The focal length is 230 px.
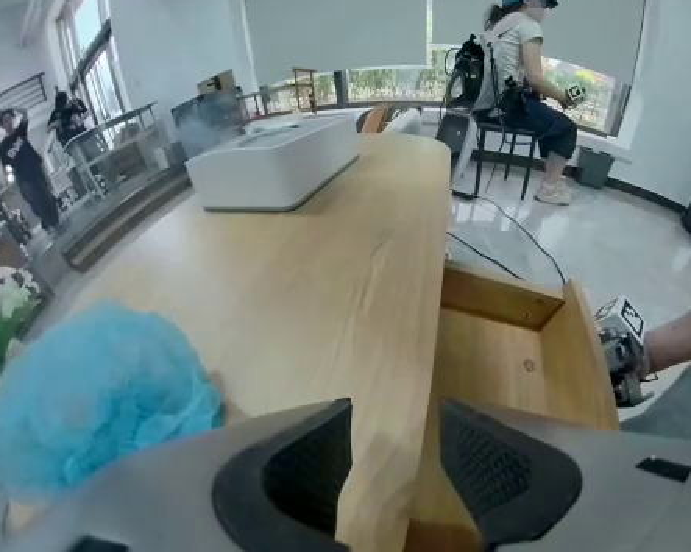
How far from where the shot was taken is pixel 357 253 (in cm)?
23.3

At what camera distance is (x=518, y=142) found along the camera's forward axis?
4.855 feet

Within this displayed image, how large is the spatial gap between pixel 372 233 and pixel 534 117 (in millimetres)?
1330

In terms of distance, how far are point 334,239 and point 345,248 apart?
0.023 meters

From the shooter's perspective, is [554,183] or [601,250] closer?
[601,250]

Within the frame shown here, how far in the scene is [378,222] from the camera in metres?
0.271

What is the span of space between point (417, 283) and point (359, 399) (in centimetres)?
10.6

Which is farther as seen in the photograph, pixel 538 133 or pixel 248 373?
pixel 538 133

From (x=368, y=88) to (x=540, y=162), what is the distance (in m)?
1.760

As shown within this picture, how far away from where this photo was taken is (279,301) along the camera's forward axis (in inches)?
8.01

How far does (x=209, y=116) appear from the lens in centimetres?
186.7

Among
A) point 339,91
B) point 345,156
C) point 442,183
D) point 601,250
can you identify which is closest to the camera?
point 442,183

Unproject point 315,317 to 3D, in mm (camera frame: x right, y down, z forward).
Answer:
(-24, 32, 185)

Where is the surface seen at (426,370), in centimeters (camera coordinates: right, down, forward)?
(5.0, 6.0, 13.5)

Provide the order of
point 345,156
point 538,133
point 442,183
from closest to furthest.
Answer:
point 442,183, point 345,156, point 538,133

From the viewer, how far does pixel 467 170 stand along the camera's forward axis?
1.579 meters

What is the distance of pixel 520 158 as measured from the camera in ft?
5.113

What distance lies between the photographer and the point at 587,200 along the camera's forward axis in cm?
112.7

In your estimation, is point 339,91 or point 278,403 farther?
point 339,91

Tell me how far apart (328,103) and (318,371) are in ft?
9.140

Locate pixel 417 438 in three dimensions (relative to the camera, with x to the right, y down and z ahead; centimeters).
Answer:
(3.6, 9.0, 10.8)

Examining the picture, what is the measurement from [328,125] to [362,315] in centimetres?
31.9

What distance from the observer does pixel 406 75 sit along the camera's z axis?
1.774 meters
